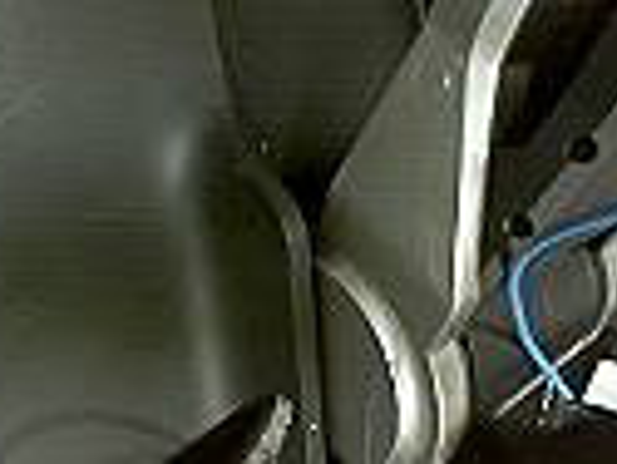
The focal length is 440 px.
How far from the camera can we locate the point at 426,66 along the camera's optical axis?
153mm

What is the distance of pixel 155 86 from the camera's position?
0.190 m

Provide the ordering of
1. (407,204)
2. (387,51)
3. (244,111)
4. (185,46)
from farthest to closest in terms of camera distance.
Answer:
(387,51)
(244,111)
(185,46)
(407,204)

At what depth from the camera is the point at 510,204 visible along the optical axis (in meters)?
0.142

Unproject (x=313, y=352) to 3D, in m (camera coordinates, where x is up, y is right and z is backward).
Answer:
(-0.054, 0.002, -0.197)

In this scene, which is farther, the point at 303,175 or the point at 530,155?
the point at 303,175

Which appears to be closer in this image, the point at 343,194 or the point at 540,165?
the point at 540,165

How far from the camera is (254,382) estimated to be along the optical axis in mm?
209

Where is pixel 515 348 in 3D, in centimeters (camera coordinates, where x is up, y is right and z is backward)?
(-5.2, 9.3, -19.1)

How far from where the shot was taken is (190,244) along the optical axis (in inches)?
7.81

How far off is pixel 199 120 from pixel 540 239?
0.147 m

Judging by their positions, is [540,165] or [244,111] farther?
[244,111]

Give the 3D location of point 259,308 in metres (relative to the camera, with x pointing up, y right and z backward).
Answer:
(-0.034, -0.021, -0.196)

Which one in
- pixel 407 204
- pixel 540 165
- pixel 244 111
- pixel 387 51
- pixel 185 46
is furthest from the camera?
pixel 387 51

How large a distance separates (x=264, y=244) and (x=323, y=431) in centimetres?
9.8

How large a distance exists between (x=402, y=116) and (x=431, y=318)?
7.4cm

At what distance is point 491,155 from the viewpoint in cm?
14.5

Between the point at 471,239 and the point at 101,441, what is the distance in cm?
16.9

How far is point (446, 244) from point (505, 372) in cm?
8.2

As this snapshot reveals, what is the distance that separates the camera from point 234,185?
0.191 meters

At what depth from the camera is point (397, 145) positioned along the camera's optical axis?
0.530ft

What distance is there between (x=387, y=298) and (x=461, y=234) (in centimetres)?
4.0

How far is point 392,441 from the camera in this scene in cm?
17.9
